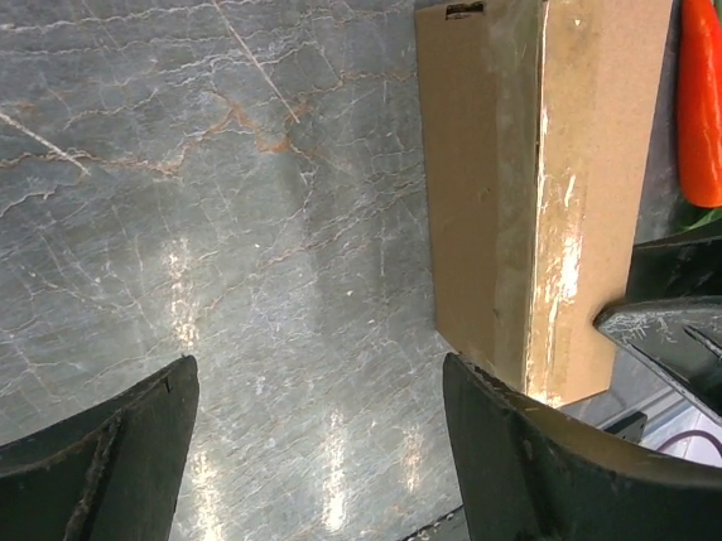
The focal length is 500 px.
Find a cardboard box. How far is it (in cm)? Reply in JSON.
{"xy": [538, 91], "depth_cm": 17.4}
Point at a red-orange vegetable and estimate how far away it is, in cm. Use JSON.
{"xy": [701, 44], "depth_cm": 34.2}
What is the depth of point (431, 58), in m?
0.23
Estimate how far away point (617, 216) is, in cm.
20.4
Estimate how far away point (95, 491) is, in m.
0.08
